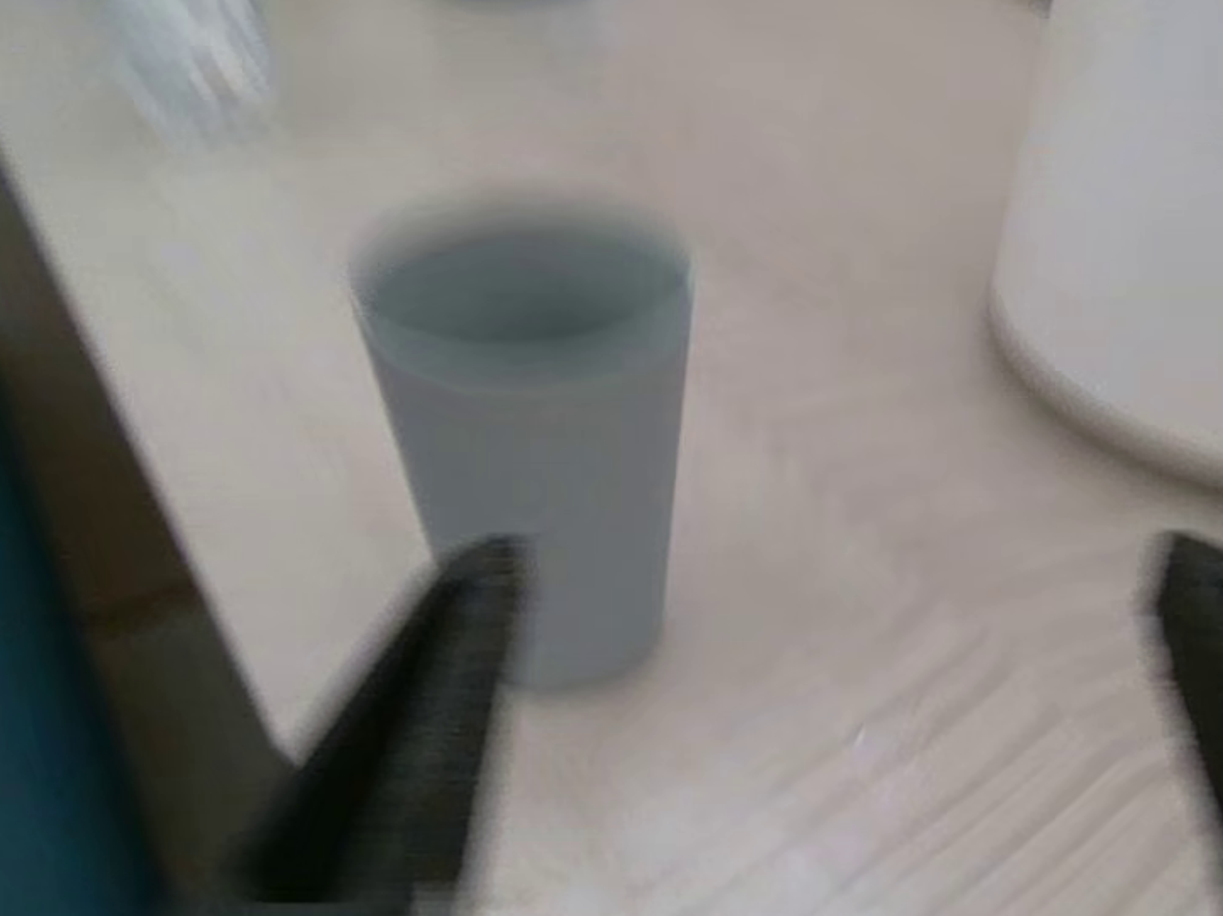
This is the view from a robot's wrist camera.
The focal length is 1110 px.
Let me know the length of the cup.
12.8 cm
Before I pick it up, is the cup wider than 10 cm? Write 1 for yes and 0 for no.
0
